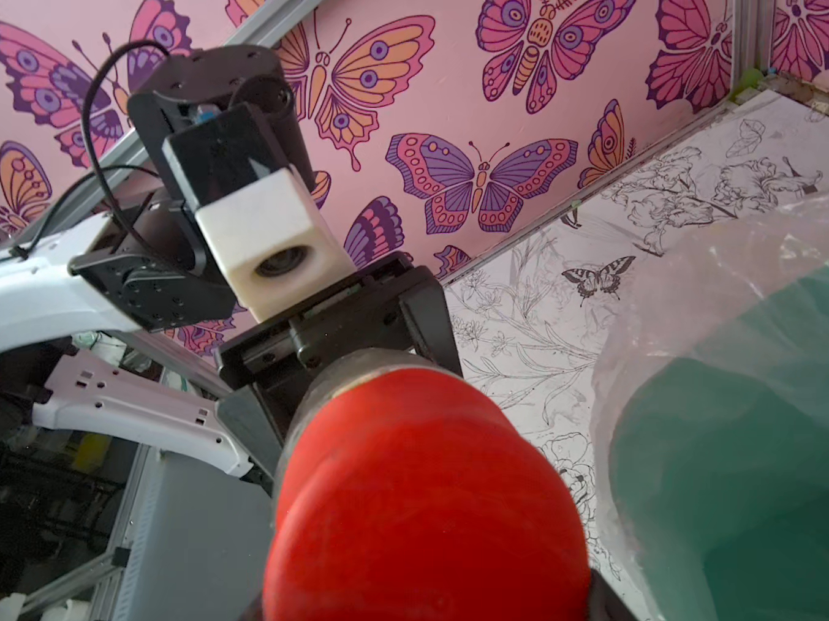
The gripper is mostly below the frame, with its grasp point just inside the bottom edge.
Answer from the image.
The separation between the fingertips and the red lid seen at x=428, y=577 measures 0.026 m.
